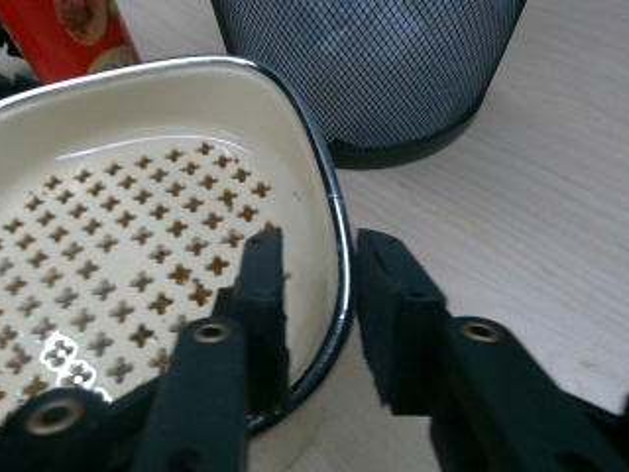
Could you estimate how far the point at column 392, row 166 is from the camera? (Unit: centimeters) 29.2
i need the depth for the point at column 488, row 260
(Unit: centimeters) 24.8
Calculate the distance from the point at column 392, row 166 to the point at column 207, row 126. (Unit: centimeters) 15.4
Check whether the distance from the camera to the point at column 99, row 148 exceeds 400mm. Nope.
